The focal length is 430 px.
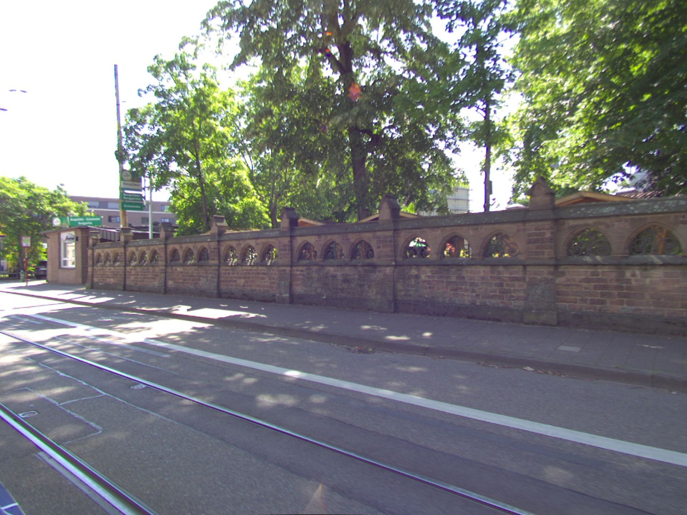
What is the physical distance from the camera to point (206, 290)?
49.8 feet

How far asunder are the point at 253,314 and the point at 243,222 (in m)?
9.12

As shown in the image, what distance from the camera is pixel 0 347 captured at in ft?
23.9

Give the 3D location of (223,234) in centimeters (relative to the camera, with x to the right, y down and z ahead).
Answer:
(-428, -80, 1496)

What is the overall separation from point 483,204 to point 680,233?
15.8ft

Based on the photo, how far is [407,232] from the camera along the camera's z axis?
10403 millimetres

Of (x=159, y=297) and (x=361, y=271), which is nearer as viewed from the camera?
(x=361, y=271)

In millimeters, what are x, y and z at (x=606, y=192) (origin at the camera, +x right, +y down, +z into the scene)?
(5370, -1307, 9170)

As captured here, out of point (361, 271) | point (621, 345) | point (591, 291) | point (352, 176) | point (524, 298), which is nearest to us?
point (621, 345)

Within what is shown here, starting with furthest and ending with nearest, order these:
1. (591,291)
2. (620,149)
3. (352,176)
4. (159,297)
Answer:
(352,176), (159,297), (620,149), (591,291)

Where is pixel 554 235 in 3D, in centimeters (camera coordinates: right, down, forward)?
(397, -40, 841)

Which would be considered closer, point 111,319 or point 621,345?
point 621,345

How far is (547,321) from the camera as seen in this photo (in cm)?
840

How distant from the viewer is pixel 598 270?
805 cm

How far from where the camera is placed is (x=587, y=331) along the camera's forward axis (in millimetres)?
7840

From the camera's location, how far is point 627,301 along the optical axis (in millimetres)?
7819

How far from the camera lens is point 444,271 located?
9.85m

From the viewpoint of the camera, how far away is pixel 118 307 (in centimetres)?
1406

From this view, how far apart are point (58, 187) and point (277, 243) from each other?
34551 millimetres

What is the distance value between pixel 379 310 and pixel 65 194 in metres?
38.0

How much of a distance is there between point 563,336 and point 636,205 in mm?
2572

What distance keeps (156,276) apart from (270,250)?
660 cm

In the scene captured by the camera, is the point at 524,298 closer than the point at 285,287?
Yes
